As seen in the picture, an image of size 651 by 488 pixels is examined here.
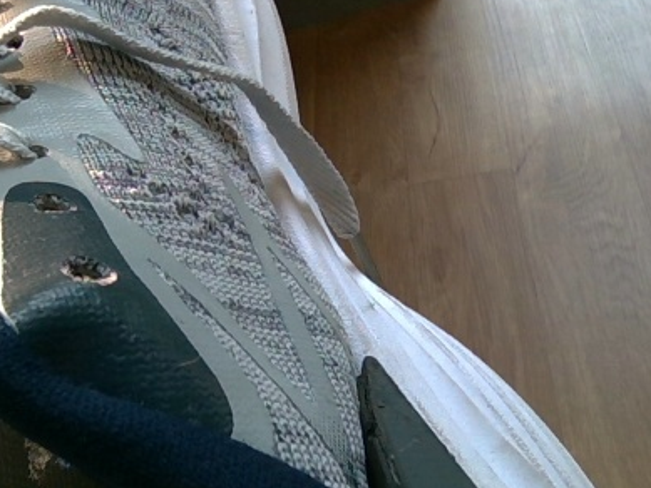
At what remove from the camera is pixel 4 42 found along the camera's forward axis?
0.346 feet

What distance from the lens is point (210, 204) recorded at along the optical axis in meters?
0.092

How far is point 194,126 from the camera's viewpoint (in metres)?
0.108

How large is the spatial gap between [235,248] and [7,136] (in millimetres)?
33

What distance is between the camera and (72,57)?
10.5 centimetres

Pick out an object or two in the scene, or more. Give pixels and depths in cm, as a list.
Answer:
- grey knit sneaker [141,154]: 9.1 cm

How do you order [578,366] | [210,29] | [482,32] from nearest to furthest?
[210,29], [578,366], [482,32]

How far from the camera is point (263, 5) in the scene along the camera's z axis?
17.9cm

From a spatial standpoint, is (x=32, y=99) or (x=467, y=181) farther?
(x=467, y=181)

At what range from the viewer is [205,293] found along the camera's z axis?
0.078 meters

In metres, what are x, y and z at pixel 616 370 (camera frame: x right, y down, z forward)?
(0.240, 0.104, 0.562)

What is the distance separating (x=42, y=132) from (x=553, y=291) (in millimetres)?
580

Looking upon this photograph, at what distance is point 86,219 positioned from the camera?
76 millimetres

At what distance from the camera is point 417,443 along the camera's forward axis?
76mm

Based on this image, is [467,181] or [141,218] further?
[467,181]

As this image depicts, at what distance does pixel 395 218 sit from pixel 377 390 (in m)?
0.618

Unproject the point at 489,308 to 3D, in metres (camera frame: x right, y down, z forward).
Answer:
(0.149, 0.059, 0.619)

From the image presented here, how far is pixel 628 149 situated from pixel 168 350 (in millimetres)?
684
